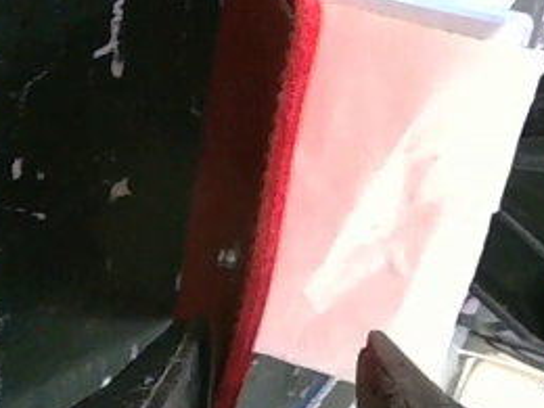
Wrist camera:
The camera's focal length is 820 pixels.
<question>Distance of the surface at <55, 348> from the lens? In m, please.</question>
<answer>0.177m.</answer>
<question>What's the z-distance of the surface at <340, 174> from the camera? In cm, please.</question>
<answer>16.2cm.</answer>
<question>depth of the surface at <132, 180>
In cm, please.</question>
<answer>18.1cm.</answer>
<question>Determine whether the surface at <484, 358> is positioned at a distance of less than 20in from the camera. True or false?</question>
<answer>False.</answer>
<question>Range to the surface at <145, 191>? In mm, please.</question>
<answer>187mm.</answer>
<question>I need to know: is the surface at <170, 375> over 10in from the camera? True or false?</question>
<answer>False.</answer>
